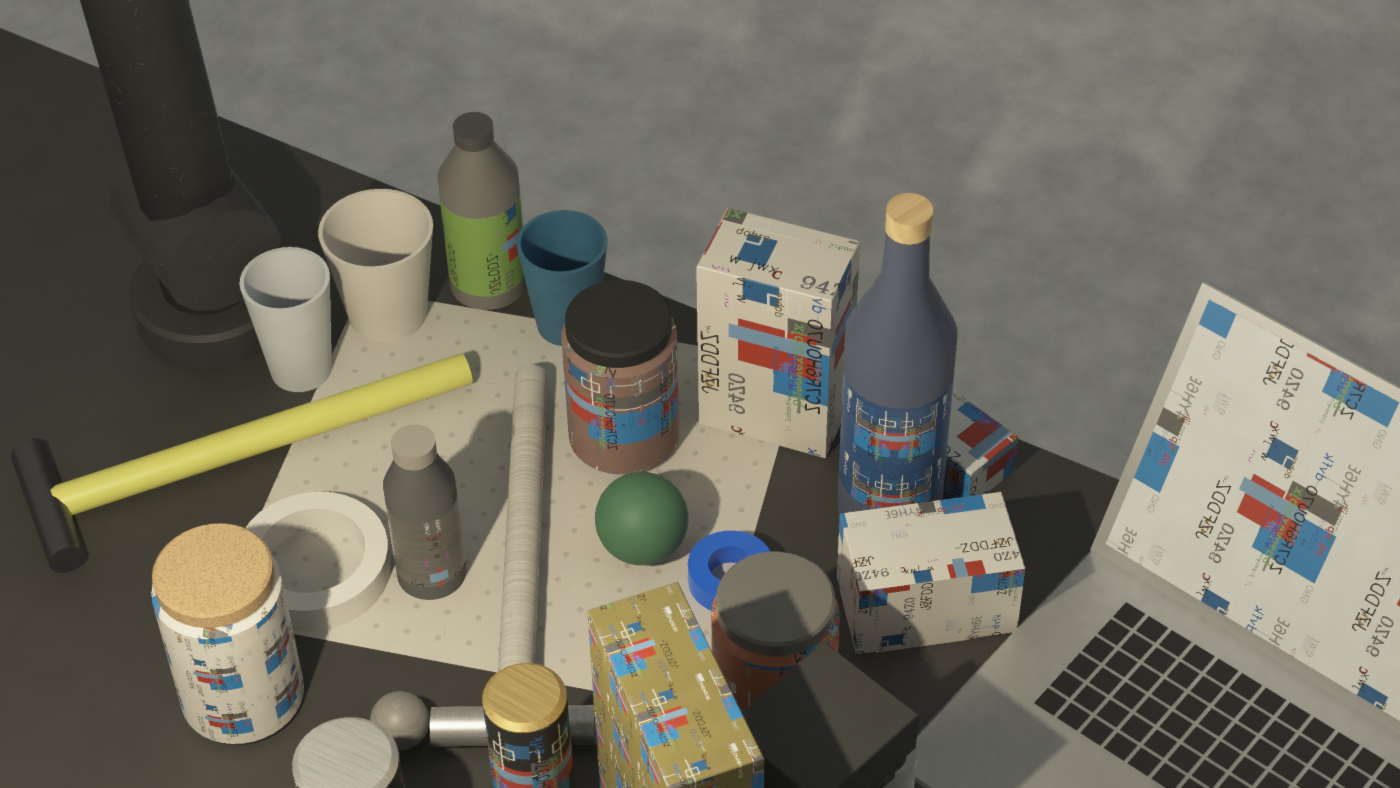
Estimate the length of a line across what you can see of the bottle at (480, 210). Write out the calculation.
Physical size ≈ 6.0 cm
Edges: (442, 214), (520, 207)
Apparent size = √((520 − 442)² + (214 − 207)²) = 78 px
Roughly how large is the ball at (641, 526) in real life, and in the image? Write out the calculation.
Physical size ≈ 6.5 cm
Edges: (641, 472), (641, 564)
Apparent size = 564 − 472 = 92 px
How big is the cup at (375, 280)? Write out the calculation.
Physical size ≈ 11.6 cm
Edges: (375, 189), (375, 340)
Apparent size = 340 − 189 = 151 px
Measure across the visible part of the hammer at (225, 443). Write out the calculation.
Physical size ≈ 33.8 cm
Edges: (30, 512), (465, 359)
Apparent size = √((465 − 30)² + (512 − 359)²) = 461 px
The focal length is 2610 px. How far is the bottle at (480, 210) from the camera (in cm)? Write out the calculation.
Distance from the camera = focal length × physical size ÷ apparent size = 2610 × 6.0 ÷ 78 = 200.8 cm
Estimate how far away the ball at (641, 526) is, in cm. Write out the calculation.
Distance from the camera = focal length × physical size ÷ apparent size = 2610 × 6.5 ÷ 92 = 184.4 cm
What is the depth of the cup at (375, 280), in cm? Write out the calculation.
Distance from the camera = focal length × physical size ÷ apparent size = 2610 × 11.6 ÷ 151 = 200.5 cm
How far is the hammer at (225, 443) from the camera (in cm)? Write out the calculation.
Distance from the camera = focal length × physical size ÷ apparent size = 2610 × 33.8 ÷ 461 = 191.4 cm
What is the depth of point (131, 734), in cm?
178.0
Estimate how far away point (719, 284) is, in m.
1.840
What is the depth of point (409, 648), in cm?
182.5
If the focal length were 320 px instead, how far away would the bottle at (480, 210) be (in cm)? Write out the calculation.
Distance from the camera = focal length × physical size ÷ apparent size = 320 × 6.0 ÷ 78 = 24.6 cm
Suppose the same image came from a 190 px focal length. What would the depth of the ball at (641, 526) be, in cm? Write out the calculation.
Distance from the camera = focal length × physical size ÷ apparent size = 190 × 6.5 ÷ 92 = 13.4 cm
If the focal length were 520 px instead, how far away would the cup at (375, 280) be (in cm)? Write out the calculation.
Distance from the camera = focal length × physical size ÷ apparent size = 520 × 11.6 ÷ 151 = 39.9 cm
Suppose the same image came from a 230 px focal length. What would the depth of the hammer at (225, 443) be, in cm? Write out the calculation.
Distance from the camera = focal length × physical size ÷ apparent size = 230 × 33.8 ÷ 461 = 16.9 cm
